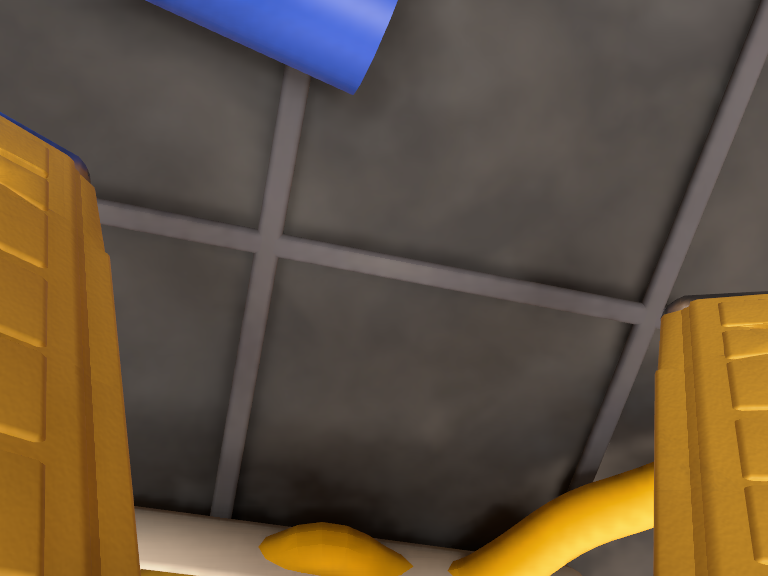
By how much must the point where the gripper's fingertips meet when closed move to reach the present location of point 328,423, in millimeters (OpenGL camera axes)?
(-8, -13, -62)

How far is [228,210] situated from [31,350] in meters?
0.10

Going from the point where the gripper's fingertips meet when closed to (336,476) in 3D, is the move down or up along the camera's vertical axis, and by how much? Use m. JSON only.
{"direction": "down", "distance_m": 0.030}

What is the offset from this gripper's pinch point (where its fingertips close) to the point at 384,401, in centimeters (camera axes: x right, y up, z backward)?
(0.7, -0.7, -6.0)

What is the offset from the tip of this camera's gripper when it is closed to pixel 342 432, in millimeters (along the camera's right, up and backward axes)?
(-5, -16, -63)

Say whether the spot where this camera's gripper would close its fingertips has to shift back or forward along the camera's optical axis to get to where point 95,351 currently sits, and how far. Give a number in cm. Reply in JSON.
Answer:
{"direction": "back", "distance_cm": 5.5}

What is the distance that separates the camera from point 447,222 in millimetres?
175

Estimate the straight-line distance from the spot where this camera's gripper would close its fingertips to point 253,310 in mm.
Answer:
53

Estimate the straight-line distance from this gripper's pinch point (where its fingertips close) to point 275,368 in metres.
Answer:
0.06

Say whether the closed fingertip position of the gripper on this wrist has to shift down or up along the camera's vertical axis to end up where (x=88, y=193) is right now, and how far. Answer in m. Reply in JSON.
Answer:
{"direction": "up", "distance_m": 0.038}

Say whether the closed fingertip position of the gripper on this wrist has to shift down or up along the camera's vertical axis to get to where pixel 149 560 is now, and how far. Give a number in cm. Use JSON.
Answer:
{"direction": "down", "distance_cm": 4.4}

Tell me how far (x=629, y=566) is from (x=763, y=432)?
0.15 m

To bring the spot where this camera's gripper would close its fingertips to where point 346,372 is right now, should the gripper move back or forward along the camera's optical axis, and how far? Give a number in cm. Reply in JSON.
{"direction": "forward", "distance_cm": 5.6}

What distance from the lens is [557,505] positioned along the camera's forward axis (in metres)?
0.19

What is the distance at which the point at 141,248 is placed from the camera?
0.17 m

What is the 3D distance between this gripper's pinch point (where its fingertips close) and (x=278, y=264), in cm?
5.6

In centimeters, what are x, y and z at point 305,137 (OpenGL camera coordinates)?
(-1.8, 3.5, -16.4)

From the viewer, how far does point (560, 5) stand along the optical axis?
0.16 m

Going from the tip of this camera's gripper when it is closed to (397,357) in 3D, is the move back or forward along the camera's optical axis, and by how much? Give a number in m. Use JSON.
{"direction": "forward", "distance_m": 0.055}

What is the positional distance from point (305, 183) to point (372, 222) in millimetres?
19
